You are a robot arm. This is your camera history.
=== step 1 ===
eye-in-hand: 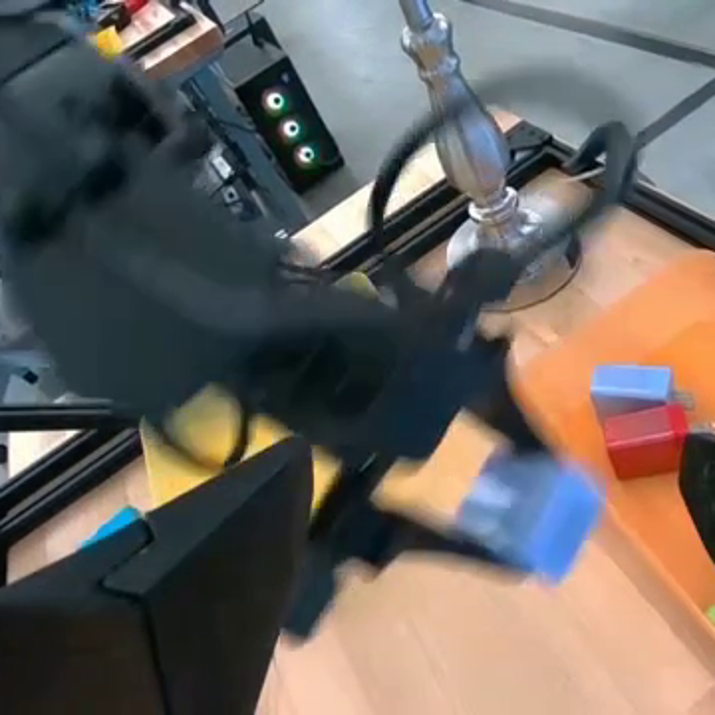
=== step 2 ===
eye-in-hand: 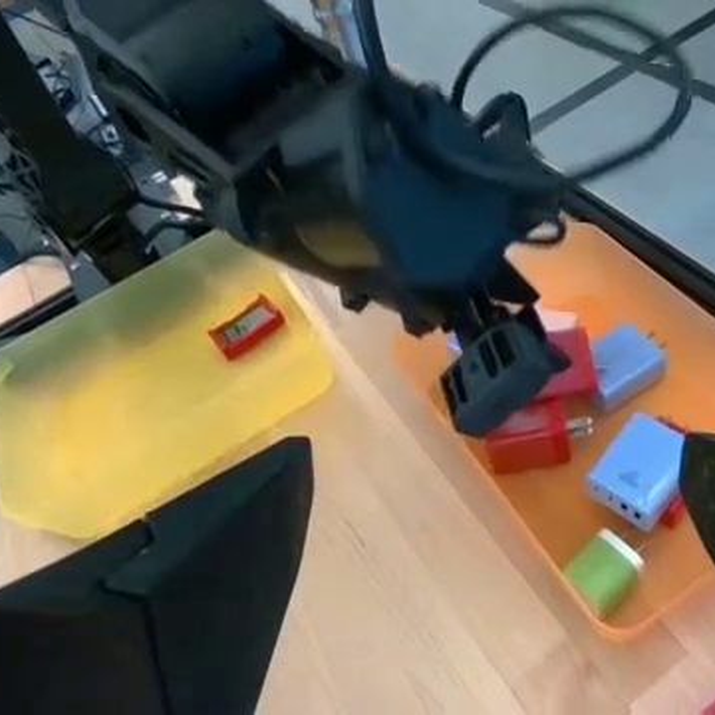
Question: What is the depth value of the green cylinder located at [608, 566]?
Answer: 37.3 cm

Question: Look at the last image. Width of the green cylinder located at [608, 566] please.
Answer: 4.2 cm

